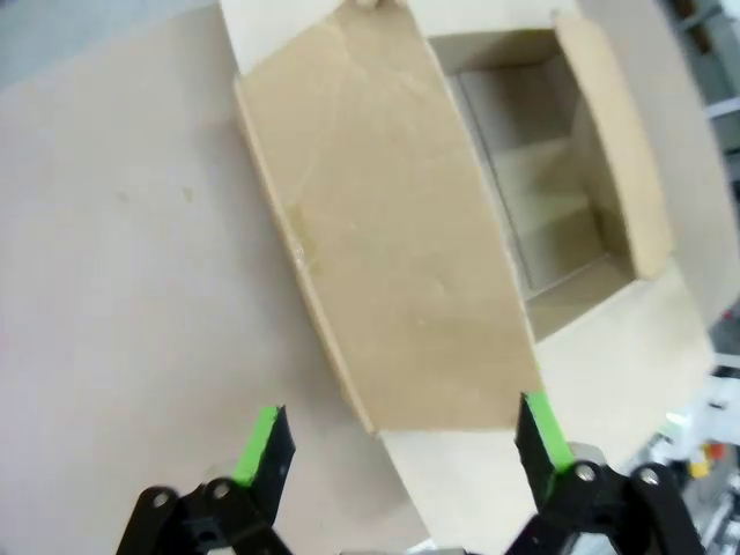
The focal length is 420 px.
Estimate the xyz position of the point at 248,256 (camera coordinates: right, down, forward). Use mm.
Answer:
(-101, -23, 339)

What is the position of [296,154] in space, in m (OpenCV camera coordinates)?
(-0.041, -0.073, 0.226)

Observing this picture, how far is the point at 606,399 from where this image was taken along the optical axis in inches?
11.84

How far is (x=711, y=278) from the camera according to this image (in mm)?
522

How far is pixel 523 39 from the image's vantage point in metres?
0.33

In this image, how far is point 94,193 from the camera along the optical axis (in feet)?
0.98

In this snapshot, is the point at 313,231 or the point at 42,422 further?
the point at 42,422

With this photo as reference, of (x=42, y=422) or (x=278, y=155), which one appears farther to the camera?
(x=42, y=422)

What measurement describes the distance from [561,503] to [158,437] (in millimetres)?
340

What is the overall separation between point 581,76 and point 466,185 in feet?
0.61

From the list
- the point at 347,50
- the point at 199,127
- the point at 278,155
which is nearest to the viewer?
the point at 347,50

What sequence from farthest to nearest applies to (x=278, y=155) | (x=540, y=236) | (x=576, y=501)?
(x=540, y=236) → (x=278, y=155) → (x=576, y=501)

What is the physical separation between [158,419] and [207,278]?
0.13m

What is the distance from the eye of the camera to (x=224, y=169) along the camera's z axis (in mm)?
332

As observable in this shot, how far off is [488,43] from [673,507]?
0.37 metres

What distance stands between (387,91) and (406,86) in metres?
0.01

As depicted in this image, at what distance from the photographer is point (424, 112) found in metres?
0.18

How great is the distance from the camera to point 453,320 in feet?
0.67

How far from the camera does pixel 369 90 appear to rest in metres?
0.19

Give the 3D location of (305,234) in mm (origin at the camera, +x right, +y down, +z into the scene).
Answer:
(-37, -28, 238)

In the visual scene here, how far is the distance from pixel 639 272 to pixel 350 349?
0.23 metres

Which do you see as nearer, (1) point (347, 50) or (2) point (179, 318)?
(1) point (347, 50)

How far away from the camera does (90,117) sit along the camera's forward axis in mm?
294
